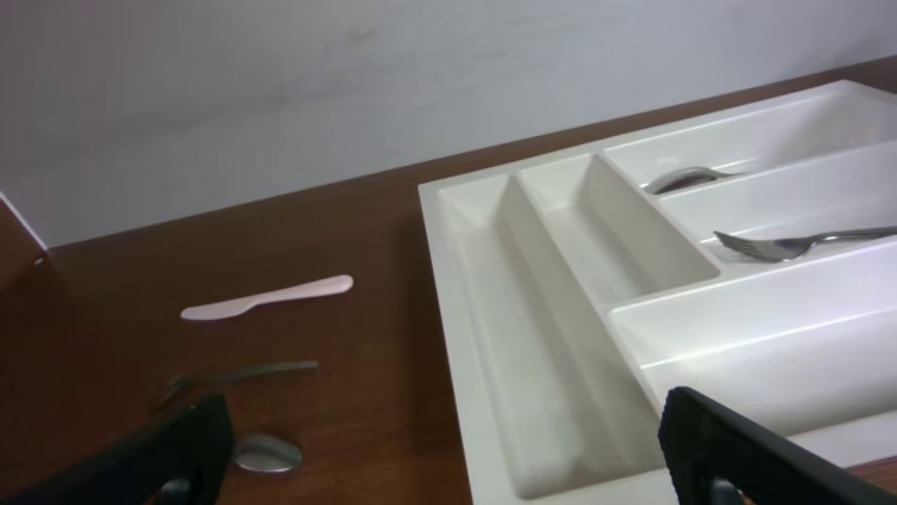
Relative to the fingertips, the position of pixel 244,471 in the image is lower.
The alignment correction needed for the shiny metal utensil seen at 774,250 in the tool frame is 24.3cm to the right and 7.5cm down.
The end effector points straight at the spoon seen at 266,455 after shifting 11.3cm to the left and 16.3cm down.
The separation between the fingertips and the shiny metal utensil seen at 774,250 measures 34.6cm.
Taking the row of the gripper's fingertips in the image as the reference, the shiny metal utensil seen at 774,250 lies above it.
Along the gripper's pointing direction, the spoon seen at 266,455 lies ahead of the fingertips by 12.5cm.
